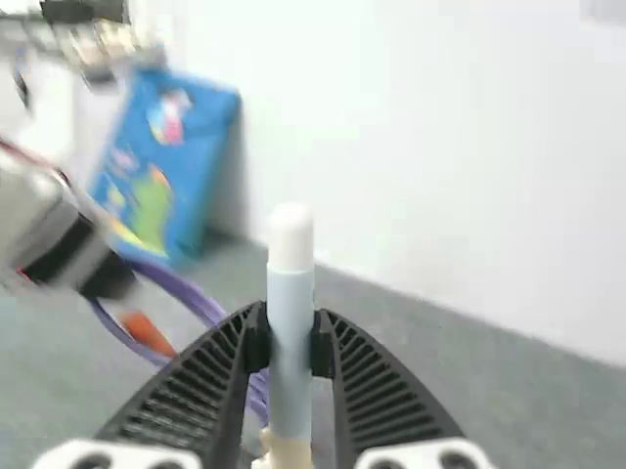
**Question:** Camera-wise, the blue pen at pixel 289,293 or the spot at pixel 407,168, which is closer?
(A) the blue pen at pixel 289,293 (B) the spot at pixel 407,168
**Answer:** A

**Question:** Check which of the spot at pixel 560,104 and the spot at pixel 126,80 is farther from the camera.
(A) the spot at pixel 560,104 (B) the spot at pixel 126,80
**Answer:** B

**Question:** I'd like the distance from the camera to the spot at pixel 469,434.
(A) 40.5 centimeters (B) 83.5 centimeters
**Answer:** A

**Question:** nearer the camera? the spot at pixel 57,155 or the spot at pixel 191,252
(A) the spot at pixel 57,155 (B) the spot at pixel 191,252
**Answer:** B

